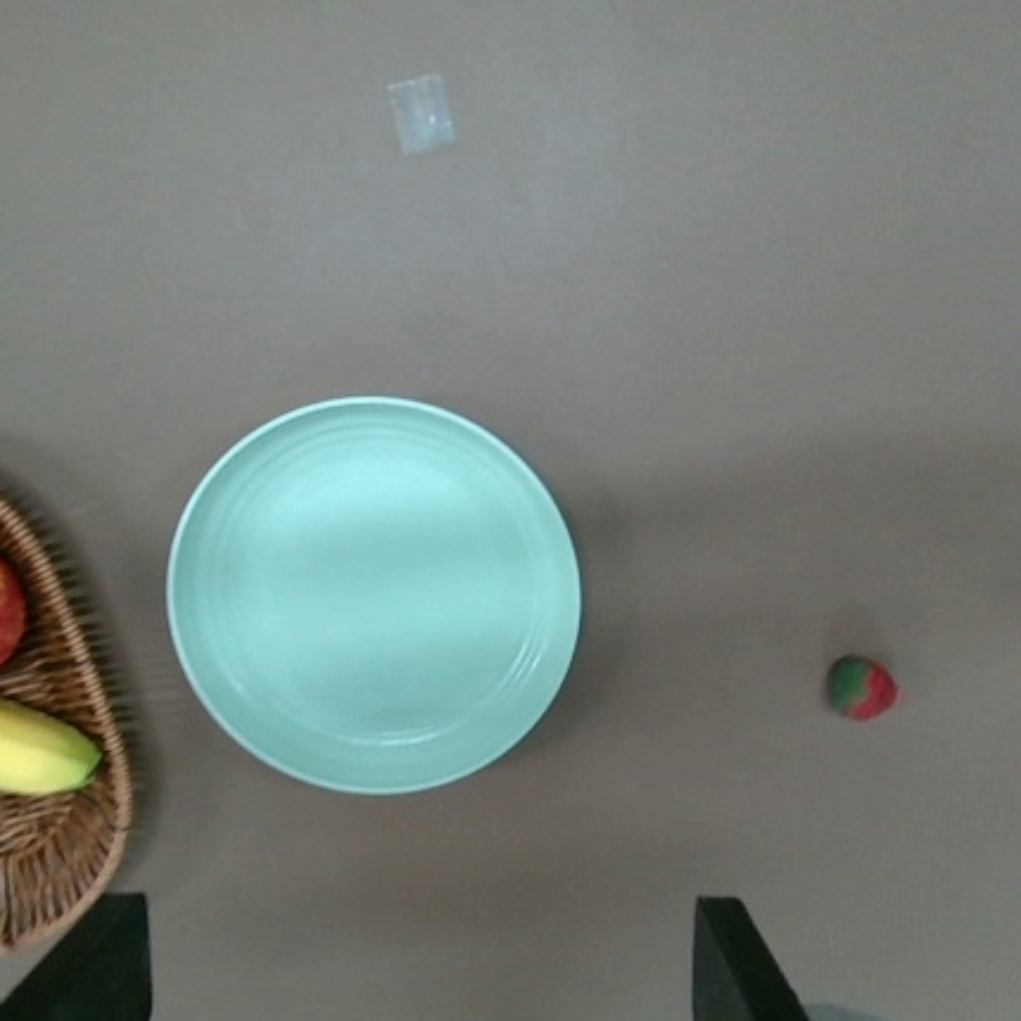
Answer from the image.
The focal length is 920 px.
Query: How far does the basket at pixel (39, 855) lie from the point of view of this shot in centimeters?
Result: 49.1 centimetres
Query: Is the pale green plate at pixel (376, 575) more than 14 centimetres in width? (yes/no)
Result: Yes
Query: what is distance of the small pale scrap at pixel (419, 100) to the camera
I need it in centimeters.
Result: 41.1 centimetres
